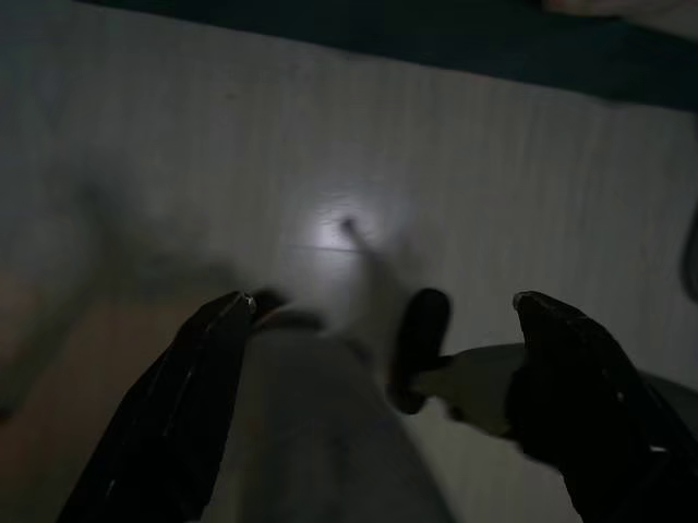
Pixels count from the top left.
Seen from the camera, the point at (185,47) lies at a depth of 54.6 cm.
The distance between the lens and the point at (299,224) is 59.3 cm.
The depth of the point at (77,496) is 6.1 cm.
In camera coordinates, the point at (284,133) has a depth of 57.7 cm.
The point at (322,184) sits 59.3 cm from the camera.
